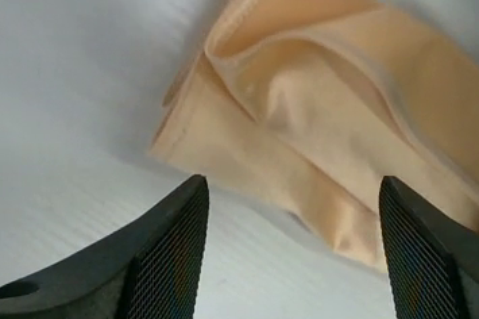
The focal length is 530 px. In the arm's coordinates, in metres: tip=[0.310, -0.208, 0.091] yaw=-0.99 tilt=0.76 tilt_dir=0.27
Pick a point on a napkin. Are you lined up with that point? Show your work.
Napkin: pixel (316, 95)
Spot straight below the gripper: (246, 144)
Offset right in the image ≈ 0.028 m
Offset up in the image ≈ 0.020 m
Image right, in the arm's axes = (cos(yaw), sin(yaw)) = (cos(-0.99), sin(-0.99)) = (0.549, -0.836)
Image up, in the arm's axes = (-sin(yaw), cos(yaw)) = (0.836, 0.549)
Move = offset right * image right + offset up * image up = 0.028 * (0.549, -0.836) + 0.020 * (0.836, 0.549) = (0.032, -0.012) m
New position = tip + move = (0.310, -0.208) + (0.032, -0.012) = (0.342, -0.220) m
Distance to move = sqrt(0.032^2 + (-0.012)^2) = 0.034 m
Lined up (within 0.02 m)? 0.034 >= 0.02, so no
